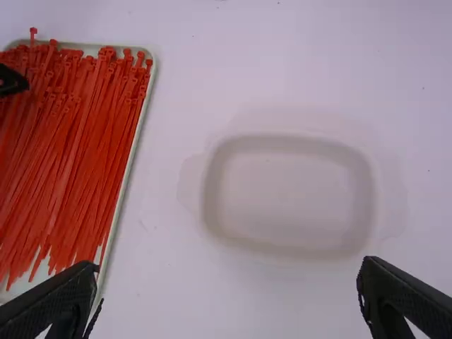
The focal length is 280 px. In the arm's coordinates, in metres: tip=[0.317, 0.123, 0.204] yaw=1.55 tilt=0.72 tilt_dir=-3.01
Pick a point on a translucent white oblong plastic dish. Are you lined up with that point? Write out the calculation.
Translucent white oblong plastic dish: pixel (286, 194)
Spot straight below the gripper: (257, 253)
Offset right in the picture ≈ 0.037 m
Offset up in the picture ≈ 0.068 m
Picture right, in the arm's axes = (cos(yaw), sin(yaw)) = (cos(1.55), sin(1.55)) = (0.021, 1.000)
Picture up, in the arm's axes = (-sin(yaw), cos(yaw)) = (-1.000, 0.021)
Move = offset right · picture right + offset up · picture up = 0.037 · (0.021, 1.000) + 0.068 · (-1.000, 0.021) = (-0.067, 0.038) m
Goal = tip + move = (0.317, 0.123) + (-0.067, 0.038) = (0.250, 0.161) m
Length of the move = √((-0.067)² + 0.038²) = 0.077 m
Lined up (within 0.02 m)? 0.077 ≥ 0.02, so no
